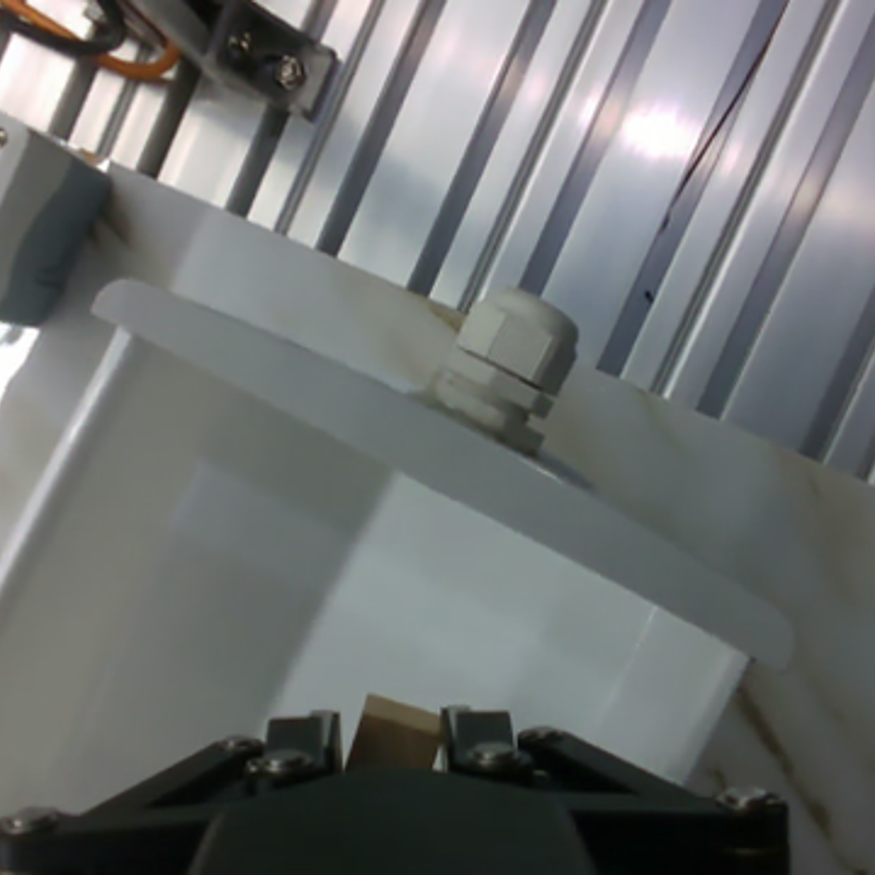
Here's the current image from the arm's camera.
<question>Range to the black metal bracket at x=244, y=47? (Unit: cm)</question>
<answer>Close to 41.0 centimetres.</answer>
